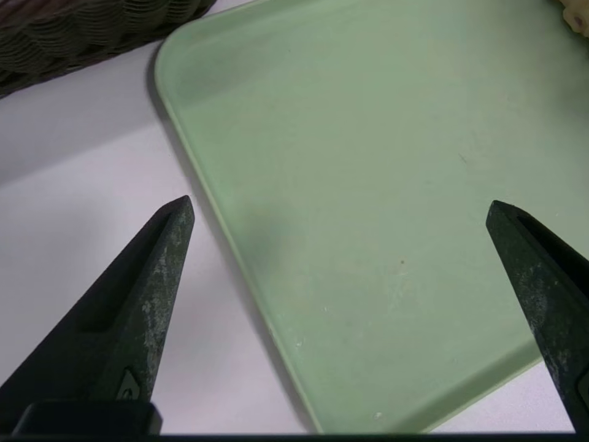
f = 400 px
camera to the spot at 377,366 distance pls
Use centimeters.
22.7 centimeters.
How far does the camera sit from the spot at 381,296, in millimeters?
234 millimeters.
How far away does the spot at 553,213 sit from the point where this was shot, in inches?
10.0 inches.
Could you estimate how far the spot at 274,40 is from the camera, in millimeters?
253 millimeters.
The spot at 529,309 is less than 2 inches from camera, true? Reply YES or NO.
NO.
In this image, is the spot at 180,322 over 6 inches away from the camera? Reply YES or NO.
YES.
